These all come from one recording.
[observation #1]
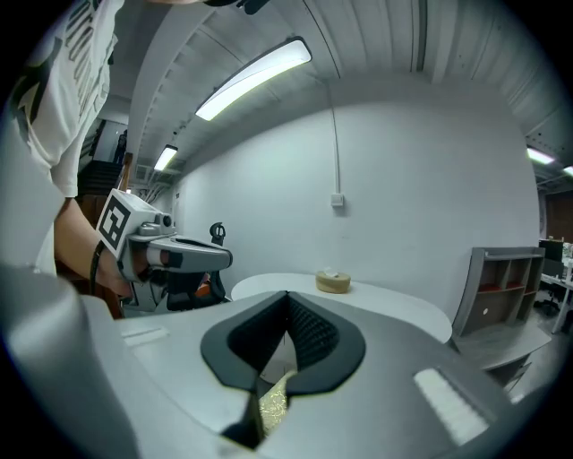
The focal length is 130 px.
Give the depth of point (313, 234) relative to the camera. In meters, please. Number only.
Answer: 1.06
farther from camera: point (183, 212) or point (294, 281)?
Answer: point (183, 212)
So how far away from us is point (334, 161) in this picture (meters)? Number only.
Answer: 0.96
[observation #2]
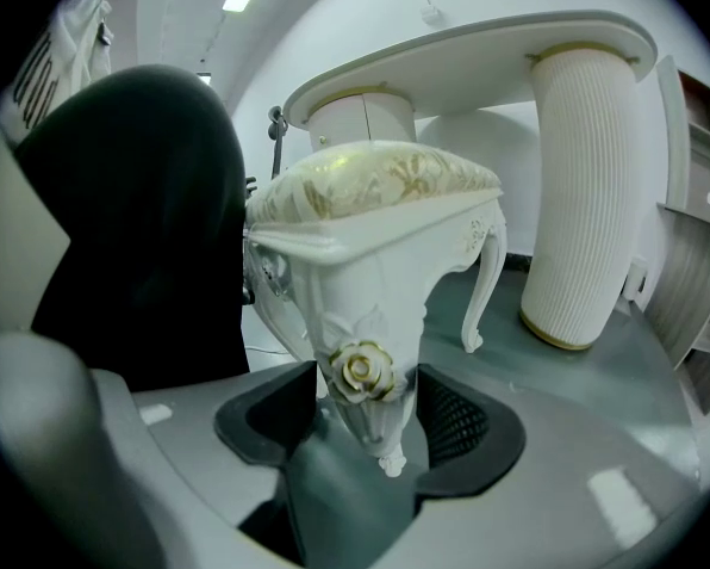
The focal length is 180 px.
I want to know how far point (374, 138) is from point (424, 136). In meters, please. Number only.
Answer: 0.47
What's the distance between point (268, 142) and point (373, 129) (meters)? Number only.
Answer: 1.80
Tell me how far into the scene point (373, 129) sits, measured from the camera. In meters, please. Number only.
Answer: 0.41
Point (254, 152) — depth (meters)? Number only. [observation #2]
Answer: 1.77
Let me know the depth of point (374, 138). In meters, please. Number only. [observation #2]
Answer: 0.43
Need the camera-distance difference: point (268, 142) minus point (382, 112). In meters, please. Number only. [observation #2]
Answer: 1.10
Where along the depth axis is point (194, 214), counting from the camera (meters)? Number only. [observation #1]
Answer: 2.16
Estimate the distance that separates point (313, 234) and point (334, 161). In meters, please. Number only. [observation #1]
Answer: 0.59
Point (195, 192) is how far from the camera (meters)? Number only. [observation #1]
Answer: 2.18
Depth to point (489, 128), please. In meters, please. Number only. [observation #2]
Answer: 0.47
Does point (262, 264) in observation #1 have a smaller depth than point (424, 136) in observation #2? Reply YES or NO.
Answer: NO.
